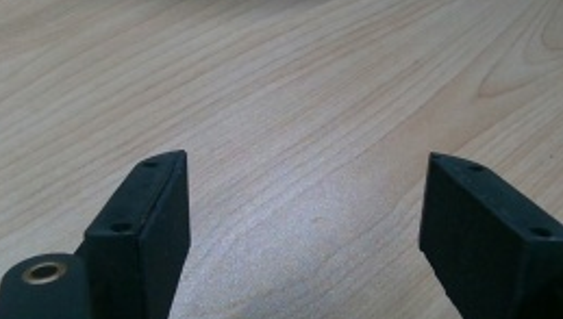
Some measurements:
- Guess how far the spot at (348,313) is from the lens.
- 12.6 centimetres.
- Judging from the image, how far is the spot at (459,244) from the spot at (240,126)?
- 9.5 centimetres.
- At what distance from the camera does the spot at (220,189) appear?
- 14.9 centimetres.
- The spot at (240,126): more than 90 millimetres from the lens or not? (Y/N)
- Y.
